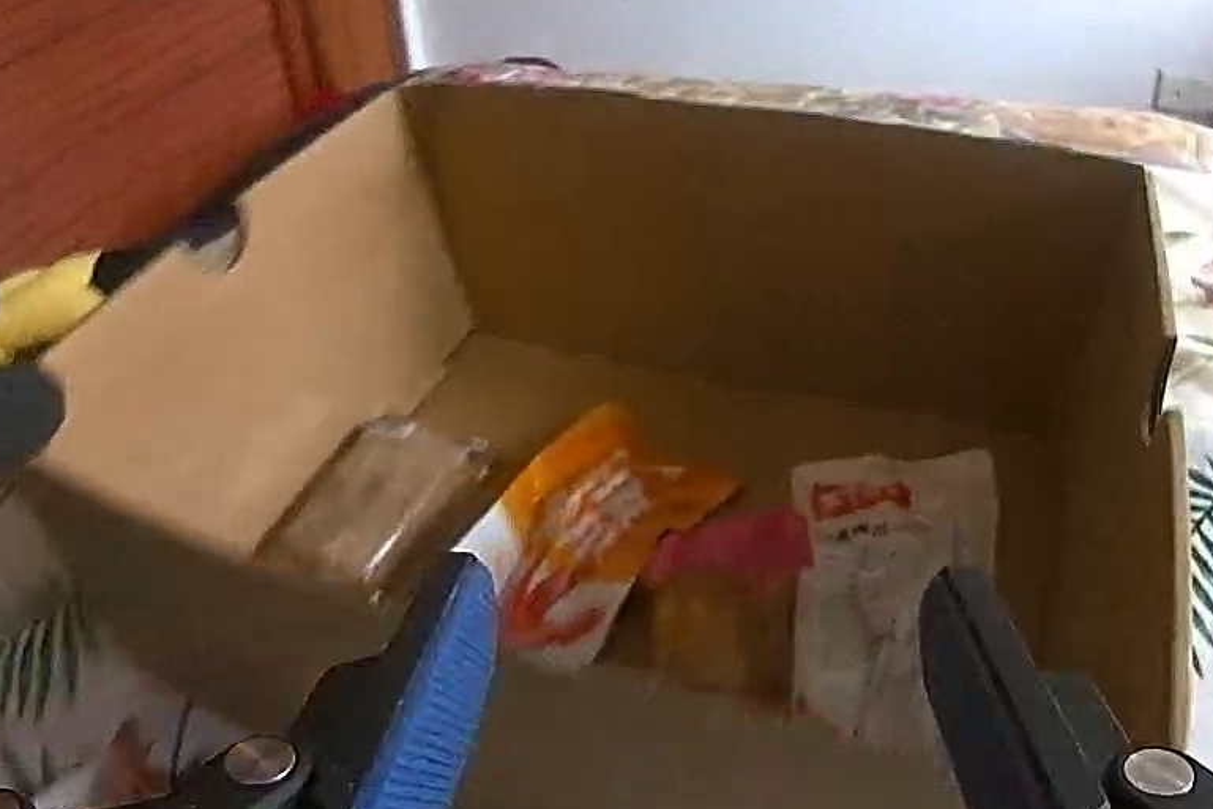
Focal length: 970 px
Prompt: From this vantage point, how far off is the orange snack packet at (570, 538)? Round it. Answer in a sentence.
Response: It's about 33 cm away.

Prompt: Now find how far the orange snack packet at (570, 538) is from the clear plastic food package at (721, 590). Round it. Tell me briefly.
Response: Straight line: 6 cm.

